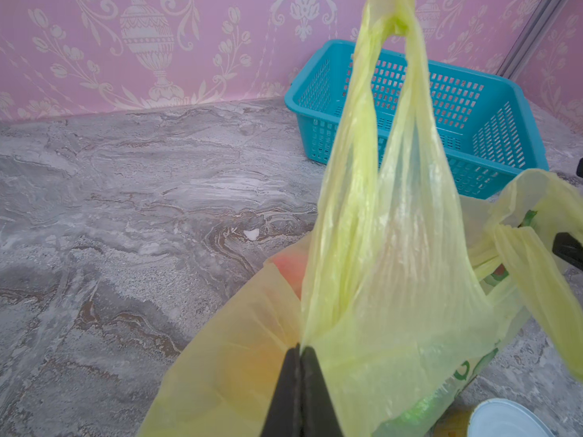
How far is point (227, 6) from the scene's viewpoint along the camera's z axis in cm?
45.6

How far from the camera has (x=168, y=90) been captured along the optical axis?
53.5 cm

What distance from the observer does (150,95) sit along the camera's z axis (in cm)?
53.5

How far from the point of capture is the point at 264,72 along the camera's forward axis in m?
0.55

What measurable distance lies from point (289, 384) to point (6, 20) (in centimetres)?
62.9

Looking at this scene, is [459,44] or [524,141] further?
[459,44]

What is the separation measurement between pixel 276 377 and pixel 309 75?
0.40 m

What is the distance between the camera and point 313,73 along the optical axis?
1.438 feet

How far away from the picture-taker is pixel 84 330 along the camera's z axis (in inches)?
11.40

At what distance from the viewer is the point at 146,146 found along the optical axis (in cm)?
46.0

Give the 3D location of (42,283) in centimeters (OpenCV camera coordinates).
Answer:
(-28.3, 6.9, 31.7)

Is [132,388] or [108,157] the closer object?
[132,388]

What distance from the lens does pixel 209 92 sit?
1.831 ft

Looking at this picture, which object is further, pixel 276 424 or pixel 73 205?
pixel 73 205

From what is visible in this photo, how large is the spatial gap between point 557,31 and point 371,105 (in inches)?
33.86

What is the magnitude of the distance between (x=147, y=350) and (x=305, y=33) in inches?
21.81

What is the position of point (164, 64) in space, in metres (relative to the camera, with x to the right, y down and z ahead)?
(-0.237, -0.270, 0.499)
